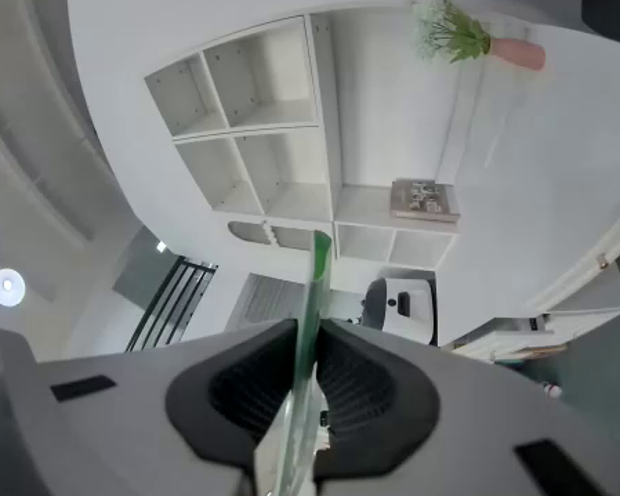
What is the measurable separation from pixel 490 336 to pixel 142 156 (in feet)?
6.747

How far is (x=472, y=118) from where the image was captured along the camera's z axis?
0.540m

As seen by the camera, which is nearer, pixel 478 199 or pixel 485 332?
pixel 485 332

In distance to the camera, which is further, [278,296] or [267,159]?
[278,296]

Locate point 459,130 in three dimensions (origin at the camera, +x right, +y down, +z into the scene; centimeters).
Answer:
(55.7, -42.1, 59.9)

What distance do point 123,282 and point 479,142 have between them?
4650 mm

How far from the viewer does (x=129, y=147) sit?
3.699ft

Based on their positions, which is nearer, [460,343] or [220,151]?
[460,343]

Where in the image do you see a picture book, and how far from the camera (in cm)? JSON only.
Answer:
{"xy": [424, 201], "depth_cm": 77.8}

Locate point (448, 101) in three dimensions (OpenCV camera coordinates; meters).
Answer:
(0.485, -0.496, 0.538)

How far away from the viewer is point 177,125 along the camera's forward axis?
669mm

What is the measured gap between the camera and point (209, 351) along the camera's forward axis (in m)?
0.075

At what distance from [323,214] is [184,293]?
2.624 meters

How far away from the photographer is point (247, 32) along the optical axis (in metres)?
0.339

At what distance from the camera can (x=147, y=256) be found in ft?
10.372

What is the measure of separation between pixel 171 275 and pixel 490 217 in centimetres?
344.3

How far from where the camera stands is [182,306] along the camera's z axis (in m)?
2.559

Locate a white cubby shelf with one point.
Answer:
[274, 137]

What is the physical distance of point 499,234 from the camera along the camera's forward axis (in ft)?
1.480
